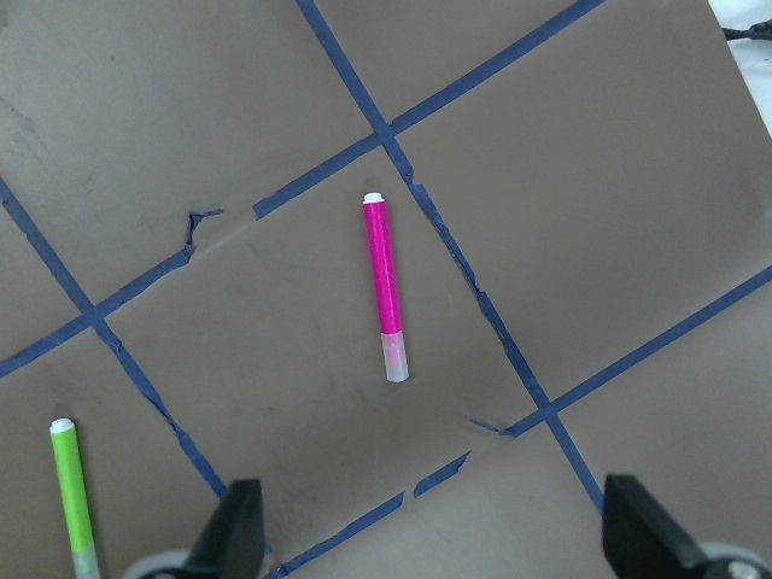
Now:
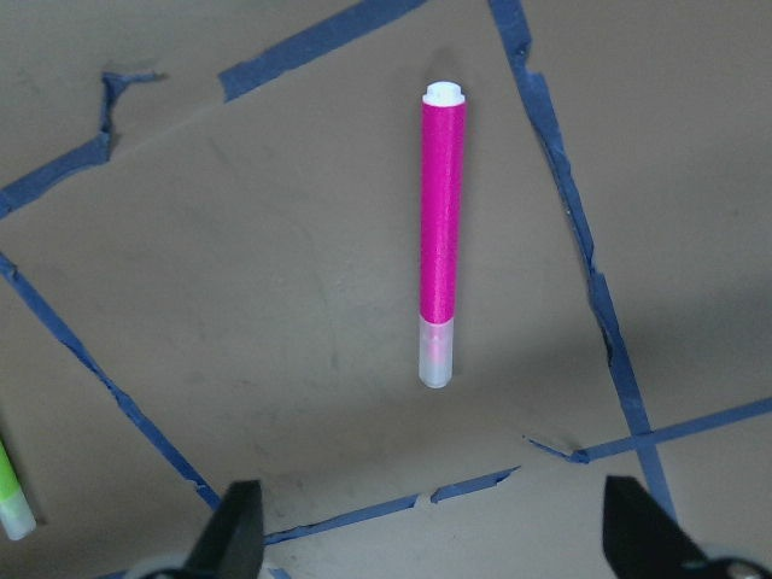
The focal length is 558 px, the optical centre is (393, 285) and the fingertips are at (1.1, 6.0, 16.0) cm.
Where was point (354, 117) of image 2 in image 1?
[327, 219]
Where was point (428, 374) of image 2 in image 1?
[393, 374]
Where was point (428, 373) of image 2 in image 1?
[392, 373]
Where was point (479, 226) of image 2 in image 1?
[407, 271]
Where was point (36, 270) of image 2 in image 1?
[134, 342]
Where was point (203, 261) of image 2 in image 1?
[243, 320]
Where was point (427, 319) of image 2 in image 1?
[385, 332]
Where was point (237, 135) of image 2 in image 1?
[263, 238]
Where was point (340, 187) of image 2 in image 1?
[324, 260]
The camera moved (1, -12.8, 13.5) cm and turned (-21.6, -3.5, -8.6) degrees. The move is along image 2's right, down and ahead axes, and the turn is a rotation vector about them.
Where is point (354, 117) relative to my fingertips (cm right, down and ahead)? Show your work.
In image 1: (327, 219)
Lens distortion: small
With the camera's turn undone = (327, 219) rotated by (21.6, 3.5, 8.6) degrees = (384, -22)
Parallax in y = -22 - 117 = -139 px
Pixels from centre = -22 - 285 = -307 px
Depth = (focal length * move down - pixels from centre * move ahead) / parallax = (558 * (-12.8) - (-307) * 13.5) / (-139) = (-7142.4 - (-4144.5)) / (-139) = -2997.9 / (-139) = 21.6 cm
Right of the camera = (x - centre x) * depth / focal length = (354 - 393) * 21.6 / 558 = -1.5 cm
Down from the camera = (y - centre y) * depth / focal length = (117 - 285) * 21.6 / 558 = -6.5 cm
Offset = (right, down, depth) - fingertips = (-1.5, -6.5, 21.6) - (1.1, 6.0, 16.0) = (-2.6, -12.5, 5.6) cm
Between the fingers? no
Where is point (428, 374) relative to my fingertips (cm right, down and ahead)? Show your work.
In image 1: (393, 374)
Lens distortion: small
With the camera's turn undone = (393, 374) rotated by (21.6, 3.5, 8.6) degrees = (430, 163)
Parallax in y = 163 - 374 = -211 px
Pixels from centre = 163 - 285 = -122 px
Depth = (focal length * move down - pixels from centre * move ahead) / parallax = (558 * (-12.8) - (-122) * 13.5) / (-211) = (-7142.4 - (-1647)) / (-211) = -5495.4 / (-211) = 26.0 cm
Right of the camera = (x - centre x) * depth / focal length = (428 - 393) * 26.0 / 558 = 1.6 cm
Down from the camera = (y - centre y) * depth / focal length = (374 - 285) * 26.0 / 558 = 4.1 cm
Offset = (right, down, depth) - fingertips = (1.6, 4.1, 26.0) - (1.1, 6.0, 16.0) = (0.5, -1.9, 10.0) cm
Between the fingers? no
